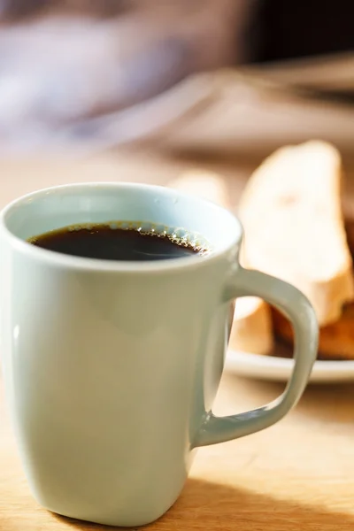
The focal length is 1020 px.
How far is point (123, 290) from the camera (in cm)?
33.8
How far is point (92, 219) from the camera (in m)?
0.405
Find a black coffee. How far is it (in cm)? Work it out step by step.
Pixel: (117, 243)
Opposite edges: (30, 238), (203, 249)
Apparent size = √((203 − 30)² + (249 − 238)²) = 173 px
Real size ≈ 6.7 cm
Distance from the camera = focal length × real size ÷ apparent size = 1020 × 6.7 ÷ 173 = 39.5 cm
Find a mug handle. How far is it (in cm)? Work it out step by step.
Pixel: (301, 356)
Opposite edges: (246, 434), (290, 285)
Apparent size = √((290 − 246)² + (434 − 285)²) = 155 px
Real size ≈ 5.6 cm
Distance from the camera = focal length × real size ÷ apparent size = 1020 × 5.6 ÷ 155 = 36.9 cm
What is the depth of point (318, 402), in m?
0.475
